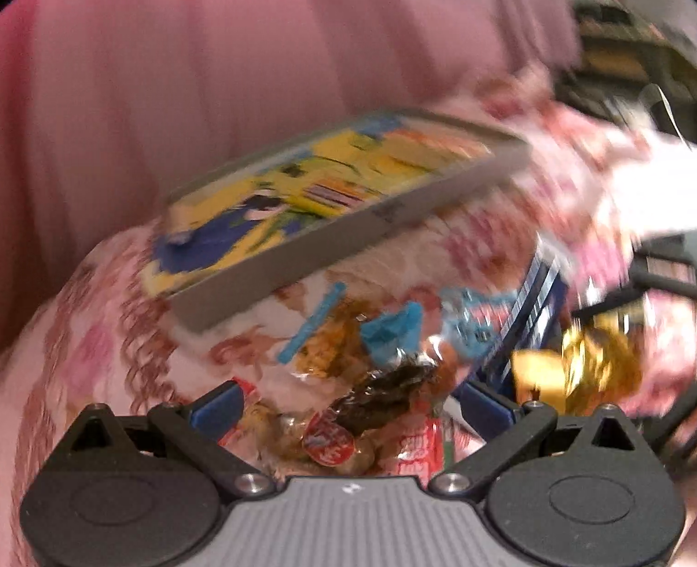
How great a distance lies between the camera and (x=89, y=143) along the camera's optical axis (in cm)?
37.1

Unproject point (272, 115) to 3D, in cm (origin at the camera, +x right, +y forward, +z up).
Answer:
(-13.5, 54.6, 30.1)

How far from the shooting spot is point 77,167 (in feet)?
1.20

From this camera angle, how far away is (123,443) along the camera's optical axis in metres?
0.06

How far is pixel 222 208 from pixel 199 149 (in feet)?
0.77

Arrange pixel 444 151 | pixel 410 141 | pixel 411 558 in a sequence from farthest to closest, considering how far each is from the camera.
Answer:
pixel 410 141, pixel 444 151, pixel 411 558

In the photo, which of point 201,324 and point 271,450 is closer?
point 271,450

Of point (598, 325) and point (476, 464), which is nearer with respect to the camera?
point (476, 464)

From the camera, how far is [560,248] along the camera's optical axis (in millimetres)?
238

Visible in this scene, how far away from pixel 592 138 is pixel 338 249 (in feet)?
1.39

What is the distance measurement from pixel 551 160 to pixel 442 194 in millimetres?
186

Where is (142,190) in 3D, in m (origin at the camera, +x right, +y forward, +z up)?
(-0.350, 0.488, 0.162)

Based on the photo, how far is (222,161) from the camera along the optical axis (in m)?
0.56

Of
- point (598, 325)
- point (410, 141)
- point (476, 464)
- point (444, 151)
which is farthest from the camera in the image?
point (410, 141)

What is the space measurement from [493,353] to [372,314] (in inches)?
3.46

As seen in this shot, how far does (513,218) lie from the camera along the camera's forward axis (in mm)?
275

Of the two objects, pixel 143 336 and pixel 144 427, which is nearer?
pixel 144 427

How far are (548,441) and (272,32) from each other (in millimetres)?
630

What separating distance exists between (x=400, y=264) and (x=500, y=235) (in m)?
0.09

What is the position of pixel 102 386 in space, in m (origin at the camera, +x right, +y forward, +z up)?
(-0.186, 0.198, -0.074)

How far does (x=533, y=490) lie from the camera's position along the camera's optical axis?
48mm

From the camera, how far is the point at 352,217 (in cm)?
23.5

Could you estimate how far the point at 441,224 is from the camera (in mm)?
270
